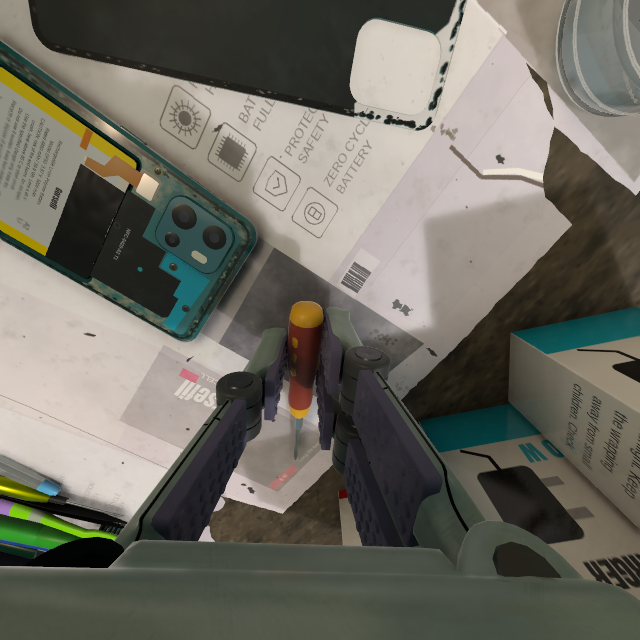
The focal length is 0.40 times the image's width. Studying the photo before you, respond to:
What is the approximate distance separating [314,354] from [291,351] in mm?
11

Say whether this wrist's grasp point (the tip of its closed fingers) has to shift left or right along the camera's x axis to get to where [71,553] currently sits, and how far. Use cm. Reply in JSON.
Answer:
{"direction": "left", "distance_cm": 3.1}

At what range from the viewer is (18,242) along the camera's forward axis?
0.130 meters

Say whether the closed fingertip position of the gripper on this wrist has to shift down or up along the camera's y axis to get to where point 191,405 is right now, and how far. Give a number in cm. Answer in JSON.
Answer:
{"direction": "down", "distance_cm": 3.4}

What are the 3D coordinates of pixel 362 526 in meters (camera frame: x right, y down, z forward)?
(0.012, 0.058, 0.078)

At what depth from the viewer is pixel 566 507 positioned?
4.75 inches

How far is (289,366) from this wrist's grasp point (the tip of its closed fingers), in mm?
8

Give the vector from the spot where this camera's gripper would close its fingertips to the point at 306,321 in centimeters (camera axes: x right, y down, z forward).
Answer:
(0.2, -1.9, -1.5)

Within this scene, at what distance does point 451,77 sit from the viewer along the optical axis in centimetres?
11.7

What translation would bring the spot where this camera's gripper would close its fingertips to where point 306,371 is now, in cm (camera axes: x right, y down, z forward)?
(0.1, 0.5, 0.2)

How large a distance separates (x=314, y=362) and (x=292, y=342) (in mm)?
16

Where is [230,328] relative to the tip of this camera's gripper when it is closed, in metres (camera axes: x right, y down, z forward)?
(-0.043, -0.015, 0.027)

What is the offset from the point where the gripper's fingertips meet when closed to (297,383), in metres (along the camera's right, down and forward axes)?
(-0.003, 0.012, 0.008)

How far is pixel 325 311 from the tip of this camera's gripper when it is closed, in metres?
0.026

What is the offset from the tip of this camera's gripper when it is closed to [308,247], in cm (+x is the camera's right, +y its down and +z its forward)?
(0.2, -5.6, 1.2)

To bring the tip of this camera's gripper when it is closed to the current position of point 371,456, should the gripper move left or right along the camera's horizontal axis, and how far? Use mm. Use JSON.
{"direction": "right", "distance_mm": 21}

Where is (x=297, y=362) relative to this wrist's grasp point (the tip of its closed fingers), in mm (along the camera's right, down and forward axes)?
(-2, 0, -2)

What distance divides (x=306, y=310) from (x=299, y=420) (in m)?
0.078

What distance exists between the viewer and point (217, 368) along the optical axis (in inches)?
6.50

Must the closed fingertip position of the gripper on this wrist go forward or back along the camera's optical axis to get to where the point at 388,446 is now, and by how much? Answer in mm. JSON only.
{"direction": "back", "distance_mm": 66}
